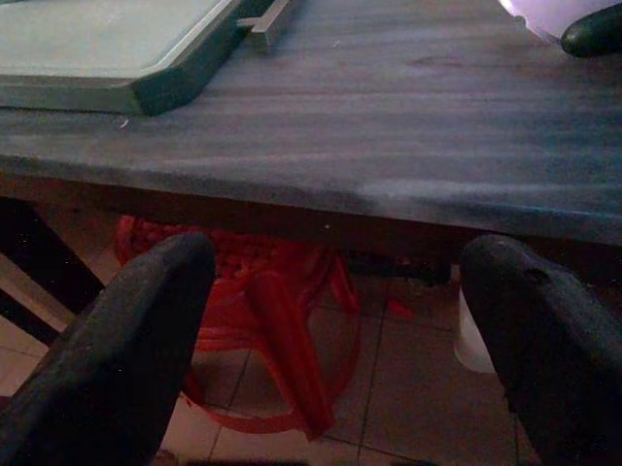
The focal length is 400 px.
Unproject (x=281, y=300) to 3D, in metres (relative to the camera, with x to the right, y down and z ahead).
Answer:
(-0.040, 0.080, 0.468)

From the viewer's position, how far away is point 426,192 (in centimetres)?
16.6

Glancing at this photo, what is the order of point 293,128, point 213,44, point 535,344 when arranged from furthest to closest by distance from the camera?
1. point 213,44
2. point 293,128
3. point 535,344

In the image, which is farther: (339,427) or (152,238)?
(339,427)

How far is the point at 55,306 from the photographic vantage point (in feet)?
1.777

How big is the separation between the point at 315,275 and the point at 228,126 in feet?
1.035

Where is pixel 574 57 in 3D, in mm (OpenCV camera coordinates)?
(146, -99, 221)

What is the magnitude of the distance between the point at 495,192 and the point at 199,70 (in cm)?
18.4

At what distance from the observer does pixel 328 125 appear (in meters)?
0.205

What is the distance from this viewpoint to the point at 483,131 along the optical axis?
0.616 feet

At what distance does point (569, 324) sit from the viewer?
6.3cm

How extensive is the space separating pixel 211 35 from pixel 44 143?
0.119m

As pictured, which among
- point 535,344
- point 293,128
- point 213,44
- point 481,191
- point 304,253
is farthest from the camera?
point 304,253

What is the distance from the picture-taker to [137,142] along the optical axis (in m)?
0.214

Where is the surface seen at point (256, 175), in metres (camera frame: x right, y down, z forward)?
(-0.028, -0.027, 0.186)

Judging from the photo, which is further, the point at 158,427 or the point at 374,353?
the point at 374,353

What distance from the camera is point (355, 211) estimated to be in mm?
181

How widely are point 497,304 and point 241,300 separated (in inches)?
15.29

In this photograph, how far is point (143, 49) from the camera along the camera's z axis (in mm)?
242

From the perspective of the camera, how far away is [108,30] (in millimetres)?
268

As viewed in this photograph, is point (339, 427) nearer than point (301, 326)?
No
